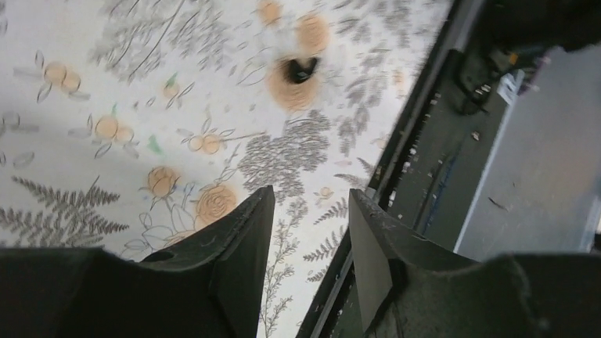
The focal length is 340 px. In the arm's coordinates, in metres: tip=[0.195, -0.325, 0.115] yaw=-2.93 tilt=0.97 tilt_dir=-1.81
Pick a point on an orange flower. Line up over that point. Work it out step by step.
Orange flower: pixel (292, 97)
Spot straight below the gripper: (231, 175)
Gap right in the picture ≈ 0.046 m
Gap up in the picture ≈ 0.058 m
Picture right, in the arm's axes = (cos(yaw), sin(yaw)) = (cos(-2.93), sin(-2.93)) = (-0.978, -0.210)
Picture up, in the arm's axes = (-sin(yaw), cos(yaw)) = (0.210, -0.978)
Move = gap right × picture right + gap up × picture up = 0.046 × (-0.978, -0.210) + 0.058 × (0.210, -0.978) = (-0.033, -0.066) m
Target = tip + move = (0.195, -0.325) + (-0.033, -0.066) = (0.162, -0.391) m
Length of the move = √((-0.033)² + (-0.066)²) = 0.074 m
Lined up before the move (within 0.02 m)? 0.074 ≥ 0.02, so no
